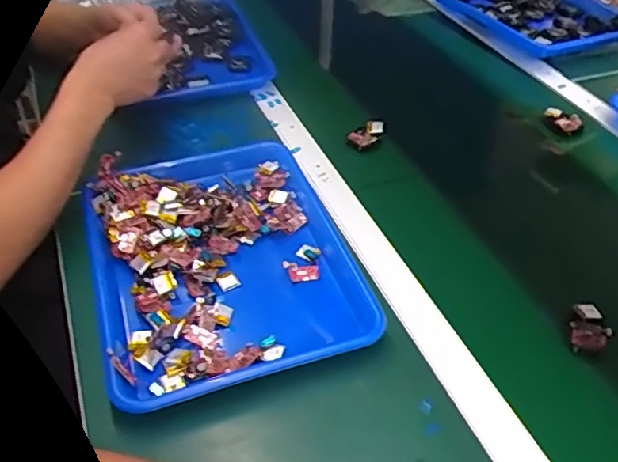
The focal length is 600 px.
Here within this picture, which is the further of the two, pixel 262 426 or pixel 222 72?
pixel 222 72

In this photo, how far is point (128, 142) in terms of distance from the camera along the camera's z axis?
2.451 feet

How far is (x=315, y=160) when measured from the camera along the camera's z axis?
0.749 metres

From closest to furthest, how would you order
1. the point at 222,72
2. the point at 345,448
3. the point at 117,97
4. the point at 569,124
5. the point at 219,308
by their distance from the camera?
the point at 345,448 → the point at 219,308 → the point at 117,97 → the point at 569,124 → the point at 222,72

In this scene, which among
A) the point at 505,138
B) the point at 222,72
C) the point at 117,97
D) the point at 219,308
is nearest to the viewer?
the point at 219,308

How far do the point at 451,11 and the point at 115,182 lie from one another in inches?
29.54

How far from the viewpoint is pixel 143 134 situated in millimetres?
774

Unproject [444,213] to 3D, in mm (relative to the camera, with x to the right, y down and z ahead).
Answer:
(206, -26, 914)

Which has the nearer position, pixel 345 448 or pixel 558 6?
pixel 345 448

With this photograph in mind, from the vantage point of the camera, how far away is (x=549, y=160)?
127.1 cm

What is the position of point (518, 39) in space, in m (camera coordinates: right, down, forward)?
(0.338, -0.309, 0.967)

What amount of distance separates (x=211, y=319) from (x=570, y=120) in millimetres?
565

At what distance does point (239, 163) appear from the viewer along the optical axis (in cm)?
74.1

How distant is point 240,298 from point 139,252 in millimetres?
114

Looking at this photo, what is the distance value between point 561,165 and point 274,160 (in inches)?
31.08

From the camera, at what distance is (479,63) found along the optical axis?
4.648 feet

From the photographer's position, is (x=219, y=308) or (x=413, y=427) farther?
(x=219, y=308)

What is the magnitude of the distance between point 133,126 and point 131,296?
28.2 centimetres

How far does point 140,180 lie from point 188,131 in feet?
0.490

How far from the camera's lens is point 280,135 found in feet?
2.654

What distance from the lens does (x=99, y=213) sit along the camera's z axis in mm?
647

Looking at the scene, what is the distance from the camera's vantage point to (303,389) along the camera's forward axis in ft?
1.671

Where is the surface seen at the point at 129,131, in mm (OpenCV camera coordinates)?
(-229, -127, 764)
